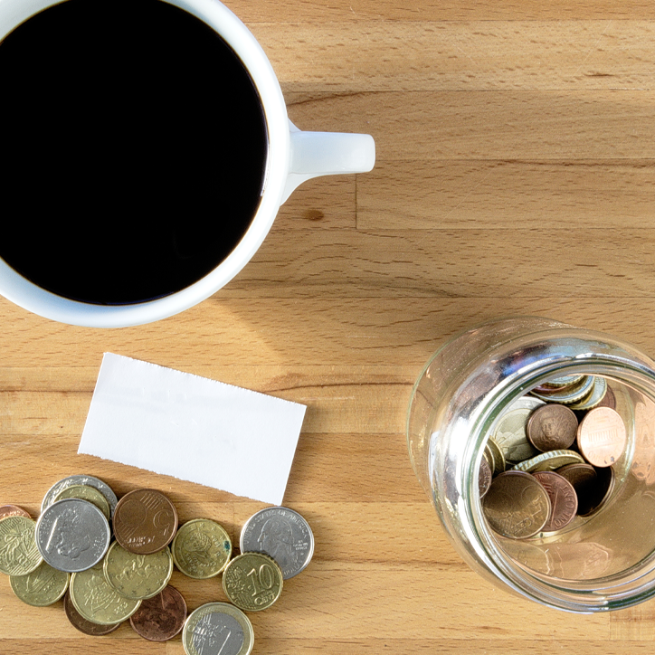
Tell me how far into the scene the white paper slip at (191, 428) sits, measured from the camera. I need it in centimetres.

Depth: 29.5 centimetres.

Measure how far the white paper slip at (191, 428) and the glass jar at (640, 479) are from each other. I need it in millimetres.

Approximately 137 millimetres.

